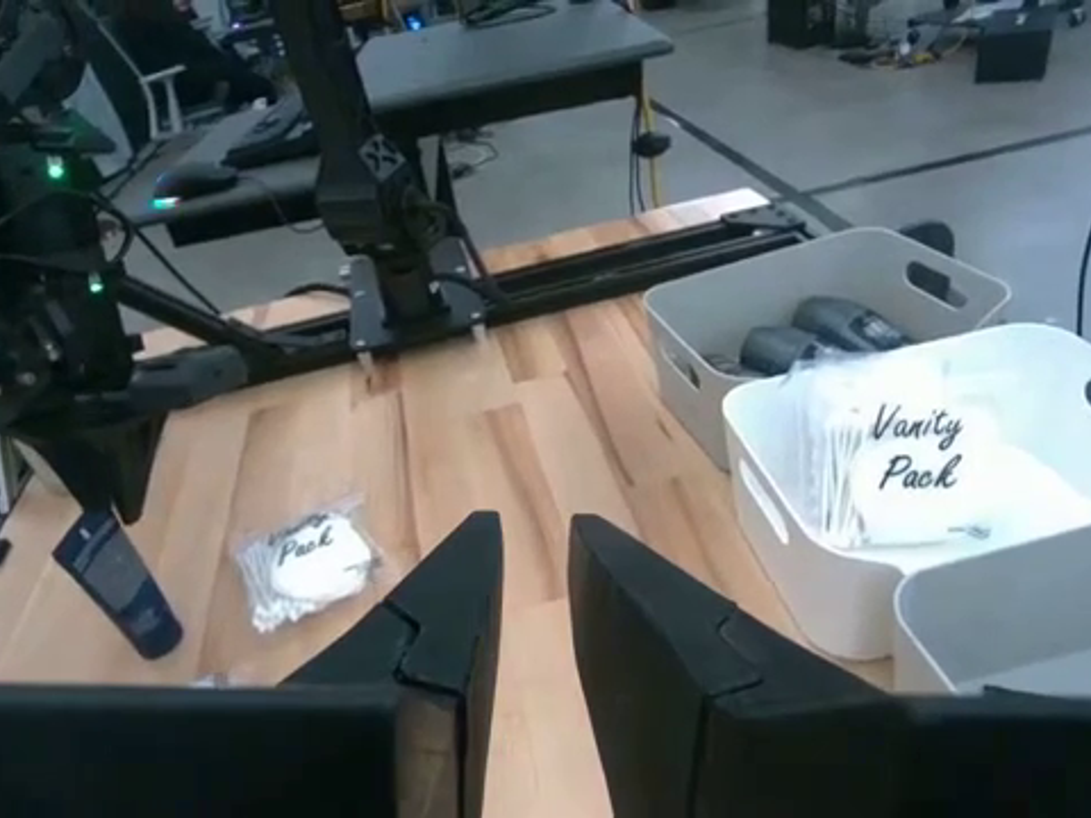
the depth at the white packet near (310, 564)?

44.7 centimeters, roughly.

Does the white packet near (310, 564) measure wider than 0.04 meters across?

yep

